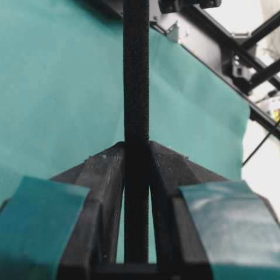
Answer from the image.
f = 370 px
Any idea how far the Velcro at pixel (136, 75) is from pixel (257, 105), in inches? About 25.7 in apart.
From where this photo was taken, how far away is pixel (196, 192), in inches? Approximately 3.4 in.
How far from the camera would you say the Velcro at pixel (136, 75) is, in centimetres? 14.2 cm, roughly.
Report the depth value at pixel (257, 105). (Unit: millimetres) Estimated at 750 mm.
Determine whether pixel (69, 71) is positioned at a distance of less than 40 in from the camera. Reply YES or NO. YES
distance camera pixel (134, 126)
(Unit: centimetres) That's 14.7 cm.
